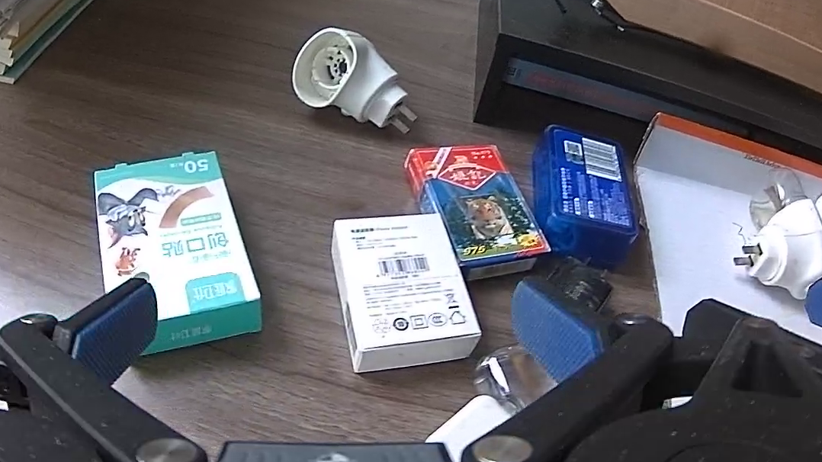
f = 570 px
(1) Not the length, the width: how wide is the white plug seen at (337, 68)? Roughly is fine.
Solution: around 49mm
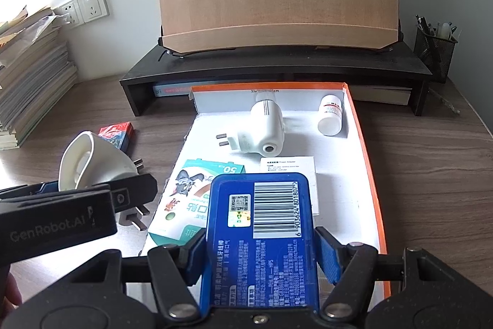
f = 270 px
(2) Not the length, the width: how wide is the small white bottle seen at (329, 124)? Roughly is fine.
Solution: around 32mm
